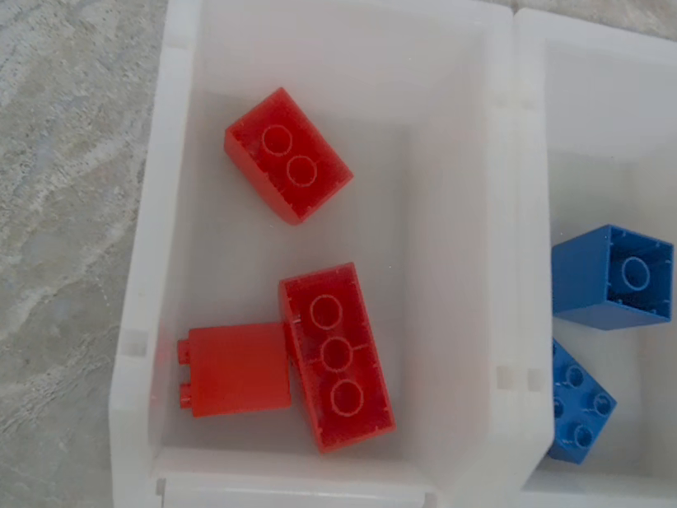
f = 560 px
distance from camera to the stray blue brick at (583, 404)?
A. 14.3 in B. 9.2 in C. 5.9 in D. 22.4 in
B
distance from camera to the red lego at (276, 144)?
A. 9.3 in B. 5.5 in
A
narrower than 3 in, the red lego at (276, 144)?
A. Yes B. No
A
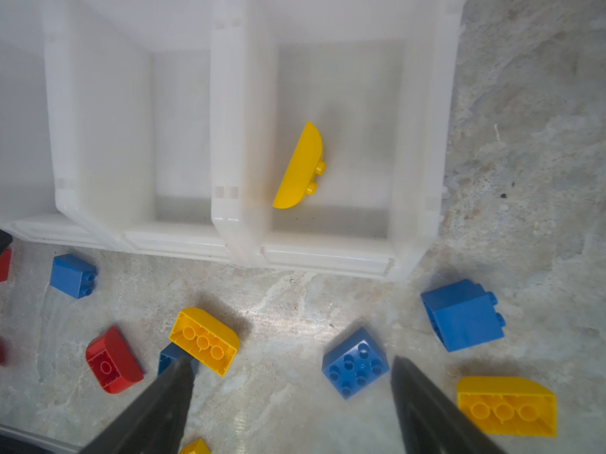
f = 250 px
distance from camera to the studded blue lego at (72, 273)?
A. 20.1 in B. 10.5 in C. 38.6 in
B
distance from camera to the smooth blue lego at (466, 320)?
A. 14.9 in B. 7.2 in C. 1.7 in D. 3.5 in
B
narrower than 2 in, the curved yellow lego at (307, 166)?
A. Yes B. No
A
